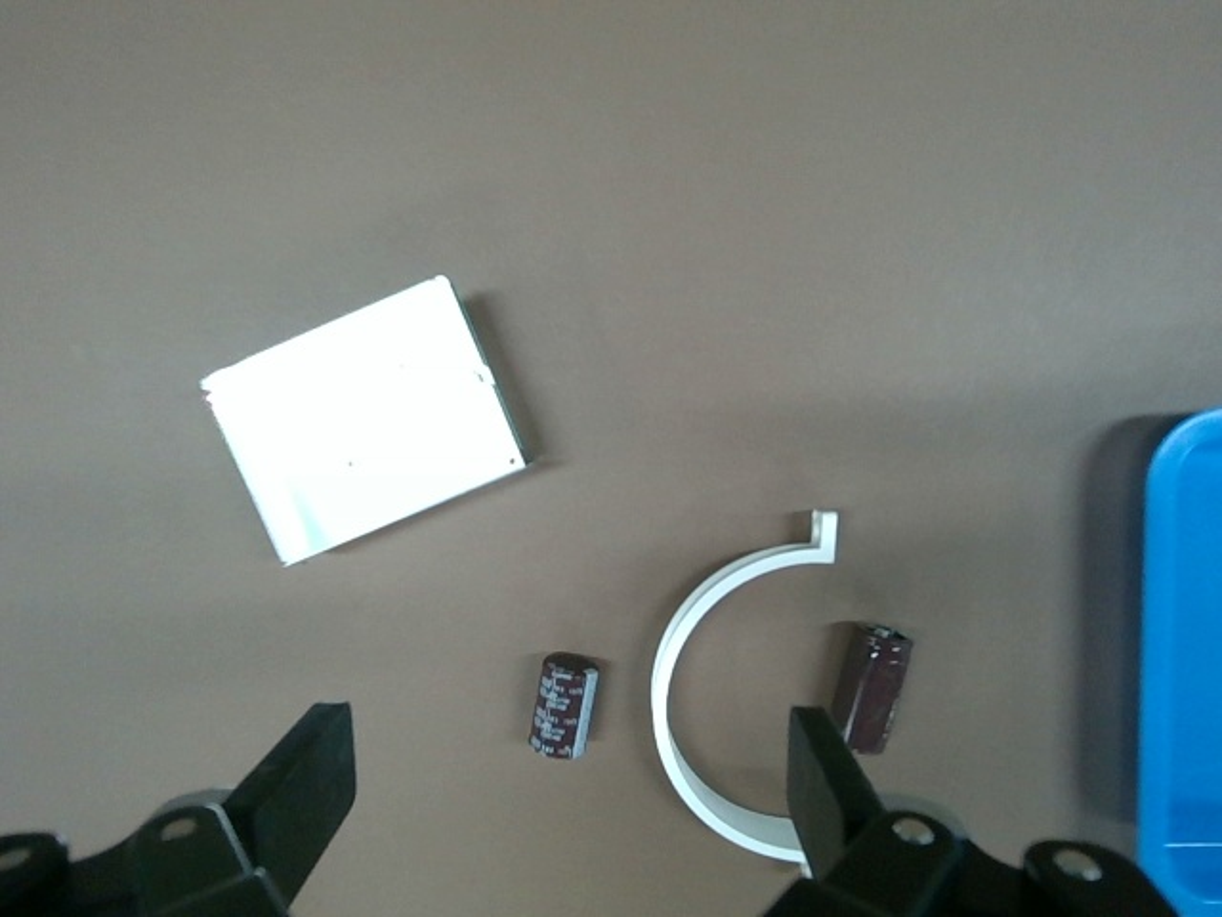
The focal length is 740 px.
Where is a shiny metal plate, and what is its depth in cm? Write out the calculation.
Location: (361, 417)
Edges: (242, 475), (489, 368)
Size in pixels = sqrt((489 - 242)^2 + (475 - 368)^2) = 269 px
True size: about 13.1 cm
Distance from the camera = focal length * true size / size in pixels = 740 * 13.1 / 269 = 36.0 cm
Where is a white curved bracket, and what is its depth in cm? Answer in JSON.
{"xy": [663, 690], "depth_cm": 38.5}
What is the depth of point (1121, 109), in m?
0.373
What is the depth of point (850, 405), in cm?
38.8
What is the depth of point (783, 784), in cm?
40.6
